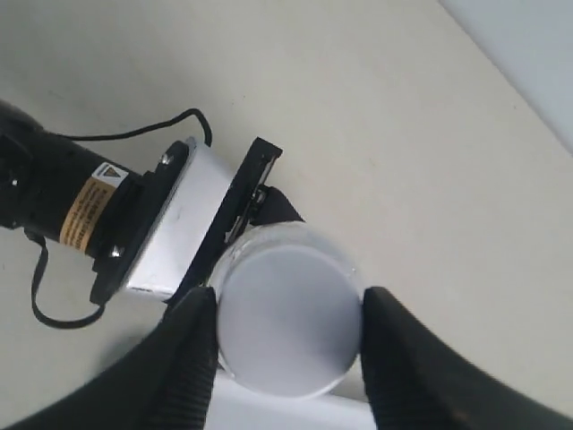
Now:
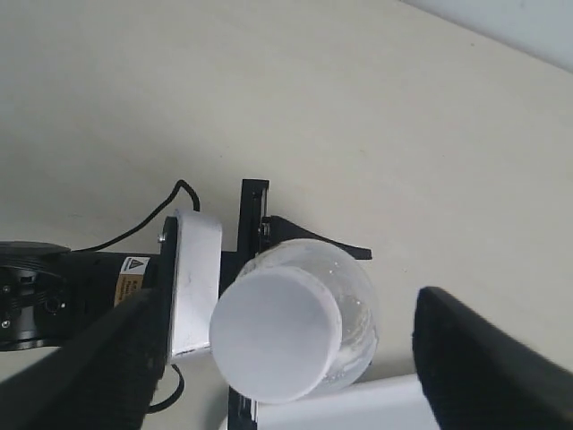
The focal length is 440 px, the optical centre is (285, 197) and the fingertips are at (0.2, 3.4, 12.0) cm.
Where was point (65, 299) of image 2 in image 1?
[21, 178]
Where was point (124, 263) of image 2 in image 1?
[99, 167]
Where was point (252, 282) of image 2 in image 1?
[285, 260]
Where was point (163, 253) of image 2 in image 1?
[156, 177]
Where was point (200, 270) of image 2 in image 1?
[194, 212]
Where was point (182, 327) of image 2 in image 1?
[150, 263]
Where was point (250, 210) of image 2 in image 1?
[251, 171]
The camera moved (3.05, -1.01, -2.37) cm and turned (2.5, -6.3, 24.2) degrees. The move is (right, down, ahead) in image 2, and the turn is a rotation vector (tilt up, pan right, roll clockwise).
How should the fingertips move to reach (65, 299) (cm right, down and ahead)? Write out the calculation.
In image 1: (21, 178)
Lens distortion: small
Without the rotation = (21, 178) rotated by (-2.5, 6.3, -24.2) degrees = (99, 292)
Parallax in x = 99 - 65 = 34 px
Pixels from centre = 99 - 285 = -186 px
Depth = (focal length * move right - pixels from centre * move ahead) / parallax = (440 * 3.05 - (-186) * (-2.37)) / 34 = (1342 - 440.82) / 34 = 901.18 / 34 = 26.5 cm
Right of the camera: about -13.0 cm
Down from the camera: about 6.0 cm
From the fingertips = (right, down, depth) - fingertips = (-13.0, 6.0, 26.5) - (0.2, 3.4, 12.0) = (-13.2, 2.6, 14.5) cm
If I closed now, would that point be between the fingertips? no
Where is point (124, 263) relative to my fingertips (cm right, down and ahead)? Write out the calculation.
In image 1: (99, 167)
Lens distortion: small
Without the rotation = (99, 167) rotated by (-2.5, 6.3, -24.2) degrees = (160, 253)
Parallax in x = 160 - 124 = 36 px
Pixels from centre = 160 - 285 = -125 px
Depth = (focal length * move right - pixels from centre * move ahead) / parallax = (440 * 3.05 - (-125) * (-2.37)) / 36 = (1342 - 296.25) / 36 = 1045.75 / 36 = 29.0 cm
Right of the camera = (x - centre x) * depth / focal length = (124 - 285) * 29.0 / 440 = -10.6 cm
Down from the camera = (y - centre y) * depth / focal length = (263 - 197) * 29.0 / 440 = 4.3 cm
From the fingertips = (right, down, depth) - fingertips = (-10.6, 4.3, 29.0) - (0.2, 3.4, 12.0) = (-10.8, 0.9, 17.0) cm
If I closed now, would that point be between the fingertips? no
